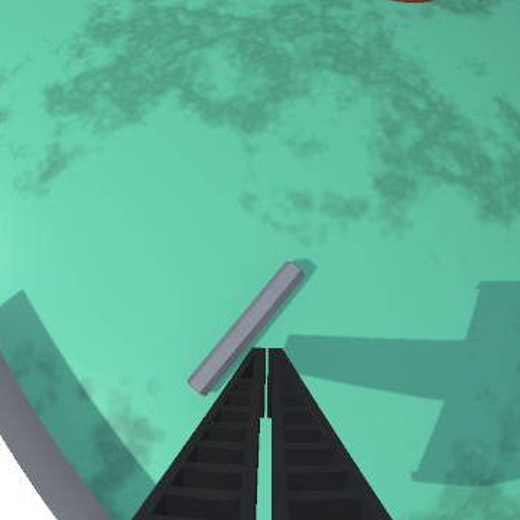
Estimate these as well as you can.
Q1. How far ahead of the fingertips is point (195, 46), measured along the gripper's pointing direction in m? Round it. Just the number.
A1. 0.08

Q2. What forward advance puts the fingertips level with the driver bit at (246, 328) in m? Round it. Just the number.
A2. 0.01

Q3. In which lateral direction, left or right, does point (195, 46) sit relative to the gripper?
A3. left

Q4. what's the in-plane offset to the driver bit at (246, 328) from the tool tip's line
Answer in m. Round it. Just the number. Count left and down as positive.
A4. 0.01, -0.01

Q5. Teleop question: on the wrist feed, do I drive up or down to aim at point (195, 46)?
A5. up

